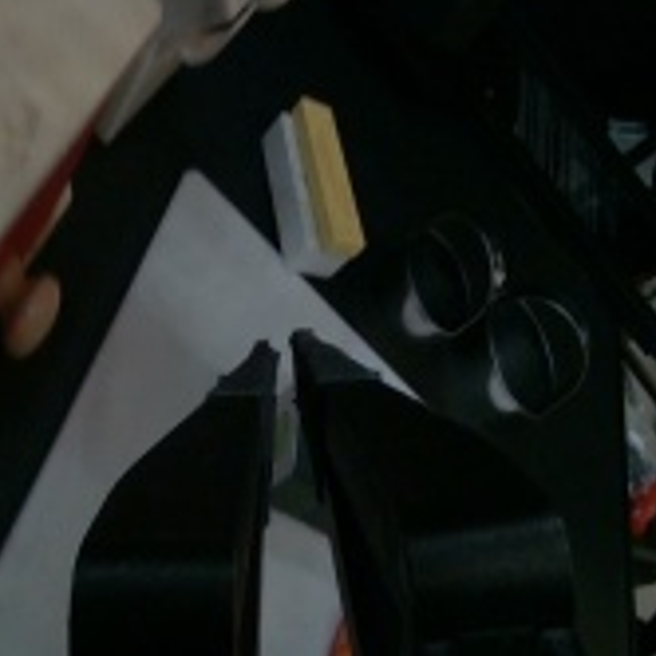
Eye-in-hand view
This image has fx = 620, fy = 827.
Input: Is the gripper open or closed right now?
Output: The gripper is nearly closed, with just a narrow gap between its fingertips.
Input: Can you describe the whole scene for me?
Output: A black two-fingered gripper points down over a dark surface with a pale, flat sheet or board on it. Near the sheet are a yellow and white block and a pair of clear round objects that look like glasses. Other items, including something tan and red at the upper left, are partly visible around the edges.
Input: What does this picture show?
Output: It is a dim view past black gripper fingers toward a dark tabletop with a pale sheet, a yellow and white block and two clear round shapes.
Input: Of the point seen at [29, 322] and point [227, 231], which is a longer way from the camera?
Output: point [227, 231]
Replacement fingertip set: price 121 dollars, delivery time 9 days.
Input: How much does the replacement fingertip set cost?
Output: 121 dollars
